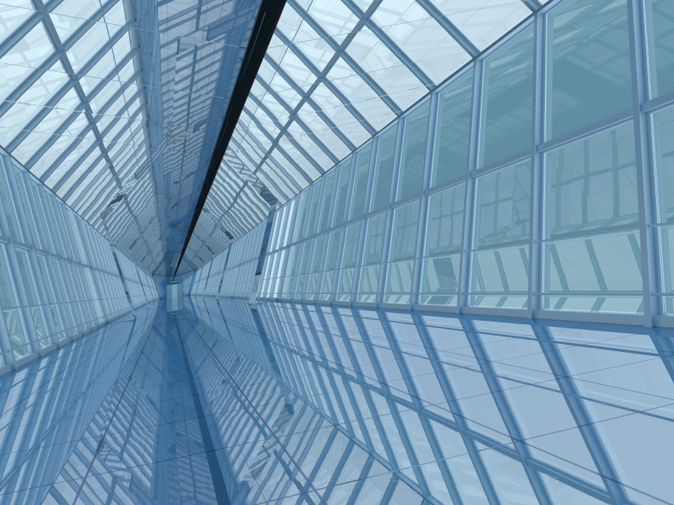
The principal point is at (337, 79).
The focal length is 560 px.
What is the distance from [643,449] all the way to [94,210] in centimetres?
2298

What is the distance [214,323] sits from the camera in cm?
1397

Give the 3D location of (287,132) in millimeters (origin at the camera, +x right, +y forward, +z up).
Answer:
(-1061, 12062, -1159)

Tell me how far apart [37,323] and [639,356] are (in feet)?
71.0

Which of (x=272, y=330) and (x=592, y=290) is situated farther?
(x=592, y=290)

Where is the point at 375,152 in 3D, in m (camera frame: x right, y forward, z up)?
(1.11, 16.10, -2.14)

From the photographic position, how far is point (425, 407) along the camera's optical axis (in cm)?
348

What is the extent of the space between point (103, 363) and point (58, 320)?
1675 centimetres

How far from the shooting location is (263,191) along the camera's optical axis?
20.8m

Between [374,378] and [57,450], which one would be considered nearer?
[57,450]

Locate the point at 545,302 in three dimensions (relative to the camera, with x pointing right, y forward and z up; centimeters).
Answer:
(1432, 3831, -1535)

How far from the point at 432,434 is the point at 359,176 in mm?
32350

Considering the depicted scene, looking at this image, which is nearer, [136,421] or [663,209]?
[136,421]

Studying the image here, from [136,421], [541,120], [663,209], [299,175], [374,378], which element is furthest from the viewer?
[663,209]

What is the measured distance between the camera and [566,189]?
143 ft

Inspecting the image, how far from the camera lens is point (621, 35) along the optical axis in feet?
171

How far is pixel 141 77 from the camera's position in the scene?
801cm

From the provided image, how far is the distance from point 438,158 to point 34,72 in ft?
106

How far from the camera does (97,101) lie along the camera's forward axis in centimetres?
919

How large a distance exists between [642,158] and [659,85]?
52.1 meters

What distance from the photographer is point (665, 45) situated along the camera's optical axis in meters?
52.5

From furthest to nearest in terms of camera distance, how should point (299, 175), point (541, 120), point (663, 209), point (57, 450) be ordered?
point (663, 209), point (299, 175), point (541, 120), point (57, 450)

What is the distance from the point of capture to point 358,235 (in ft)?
103
